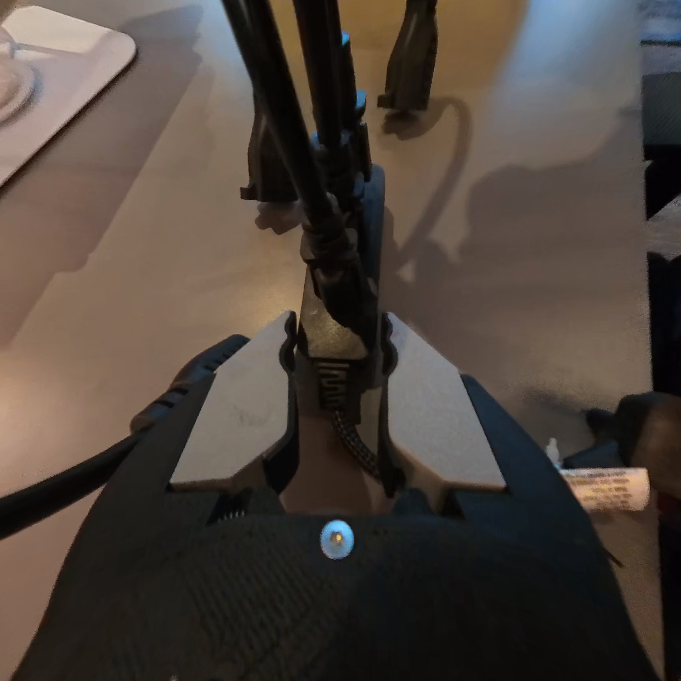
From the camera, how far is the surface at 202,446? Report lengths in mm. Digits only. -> 70
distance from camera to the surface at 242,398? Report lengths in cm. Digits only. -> 8.4
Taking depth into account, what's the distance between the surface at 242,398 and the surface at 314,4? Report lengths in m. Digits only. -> 0.100
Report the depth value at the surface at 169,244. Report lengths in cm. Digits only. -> 19.0
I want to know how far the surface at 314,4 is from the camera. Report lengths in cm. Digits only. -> 6.8
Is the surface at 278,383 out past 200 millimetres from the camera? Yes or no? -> no
